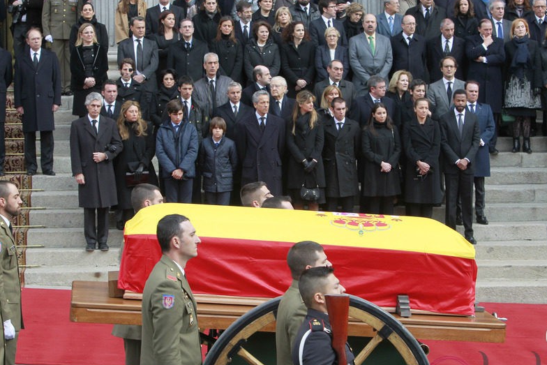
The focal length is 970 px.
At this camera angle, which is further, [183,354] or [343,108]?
[343,108]

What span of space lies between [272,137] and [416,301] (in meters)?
5.51

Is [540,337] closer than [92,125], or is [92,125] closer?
[540,337]

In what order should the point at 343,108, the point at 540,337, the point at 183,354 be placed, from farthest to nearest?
the point at 343,108 > the point at 540,337 > the point at 183,354

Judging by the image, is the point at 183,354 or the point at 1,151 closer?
the point at 183,354

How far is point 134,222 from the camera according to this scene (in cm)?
646

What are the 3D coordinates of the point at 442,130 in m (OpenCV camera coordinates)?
(2.08, -0.64, 11.98)

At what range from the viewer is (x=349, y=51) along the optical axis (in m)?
12.9

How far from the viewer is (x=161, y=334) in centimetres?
536

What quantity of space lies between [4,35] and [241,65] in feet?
17.9

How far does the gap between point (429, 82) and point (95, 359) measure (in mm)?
6888

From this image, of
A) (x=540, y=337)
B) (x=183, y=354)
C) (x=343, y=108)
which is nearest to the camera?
(x=183, y=354)

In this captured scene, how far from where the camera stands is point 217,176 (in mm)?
11446

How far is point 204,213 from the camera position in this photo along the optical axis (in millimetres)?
6644

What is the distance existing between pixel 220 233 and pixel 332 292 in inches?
60.9

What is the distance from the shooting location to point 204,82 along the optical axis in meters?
12.3

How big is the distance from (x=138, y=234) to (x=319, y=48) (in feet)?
23.0

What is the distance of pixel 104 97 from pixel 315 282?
7749 mm

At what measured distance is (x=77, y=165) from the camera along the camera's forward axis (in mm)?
11501

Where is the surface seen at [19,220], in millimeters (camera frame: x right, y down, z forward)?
(-3163, 477, 12094)

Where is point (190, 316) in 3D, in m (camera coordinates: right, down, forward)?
(-0.47, 0.76, 5.54)

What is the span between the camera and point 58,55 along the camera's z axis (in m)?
14.4

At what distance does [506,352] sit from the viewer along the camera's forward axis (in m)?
9.05
